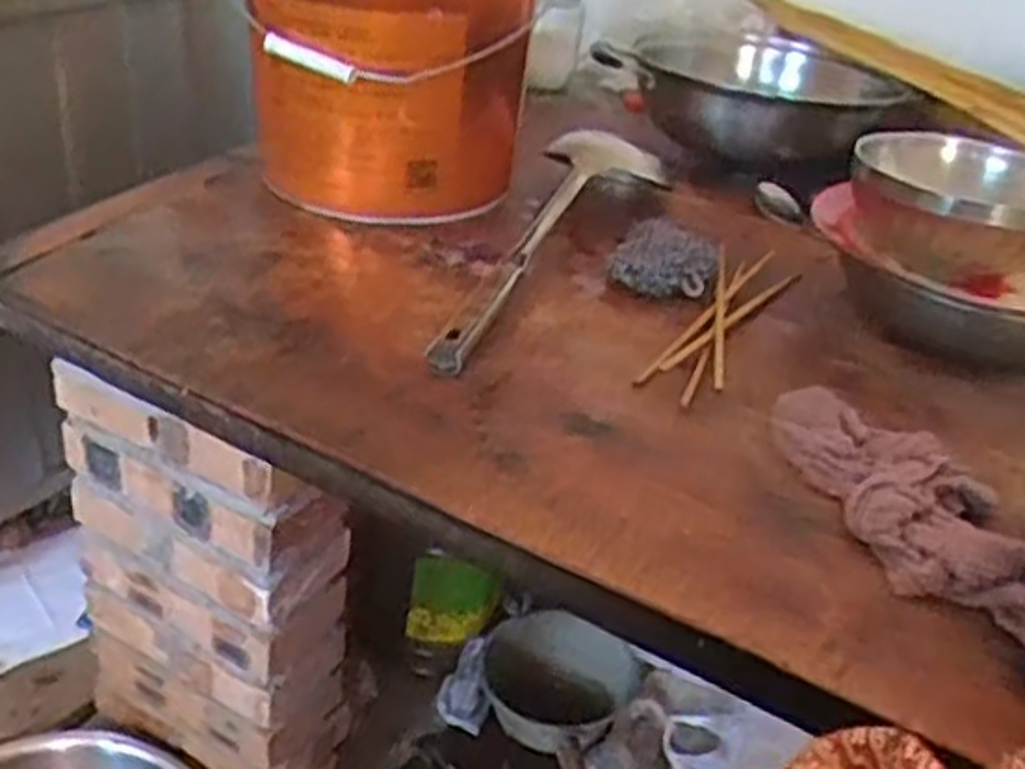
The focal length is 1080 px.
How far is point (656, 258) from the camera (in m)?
0.820
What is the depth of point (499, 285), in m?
0.784
